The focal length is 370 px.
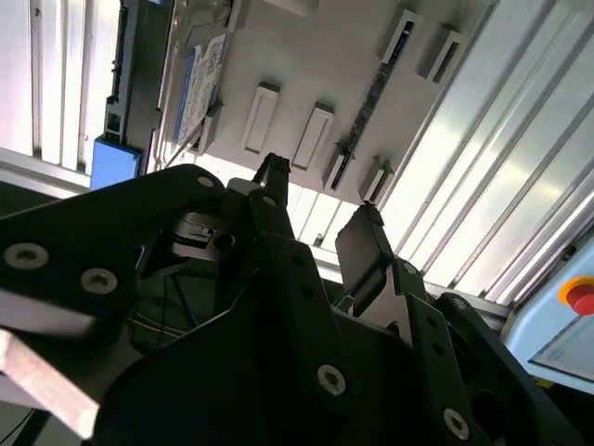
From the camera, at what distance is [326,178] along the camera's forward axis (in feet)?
1.04

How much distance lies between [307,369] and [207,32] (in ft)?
0.62

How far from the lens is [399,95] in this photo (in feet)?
0.97

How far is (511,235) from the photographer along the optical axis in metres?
0.37

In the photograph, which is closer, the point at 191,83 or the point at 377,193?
the point at 191,83

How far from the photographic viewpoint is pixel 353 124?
30.7 centimetres

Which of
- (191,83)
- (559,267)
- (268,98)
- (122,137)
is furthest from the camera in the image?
(559,267)

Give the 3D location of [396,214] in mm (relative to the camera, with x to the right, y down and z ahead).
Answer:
(99, -7, 361)

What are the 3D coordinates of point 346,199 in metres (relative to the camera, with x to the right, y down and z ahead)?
(0.048, -0.020, 0.344)

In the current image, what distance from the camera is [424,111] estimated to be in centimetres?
30.2

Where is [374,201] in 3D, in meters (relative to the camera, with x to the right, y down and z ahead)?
(0.069, -0.017, 0.320)

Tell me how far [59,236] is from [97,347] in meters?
0.02

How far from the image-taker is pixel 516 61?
11.29 inches

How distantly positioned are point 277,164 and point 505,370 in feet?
0.32

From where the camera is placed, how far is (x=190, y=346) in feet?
0.22

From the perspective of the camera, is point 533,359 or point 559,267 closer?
point 559,267

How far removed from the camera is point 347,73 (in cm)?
28.7

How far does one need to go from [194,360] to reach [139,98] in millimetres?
129

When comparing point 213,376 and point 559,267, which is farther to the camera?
point 559,267

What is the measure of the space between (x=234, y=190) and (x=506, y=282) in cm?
38.7

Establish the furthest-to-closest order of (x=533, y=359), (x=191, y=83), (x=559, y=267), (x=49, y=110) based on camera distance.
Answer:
(x=533, y=359) > (x=559, y=267) > (x=49, y=110) > (x=191, y=83)

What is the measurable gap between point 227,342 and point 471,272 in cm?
38.3

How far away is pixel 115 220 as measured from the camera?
0.08 metres
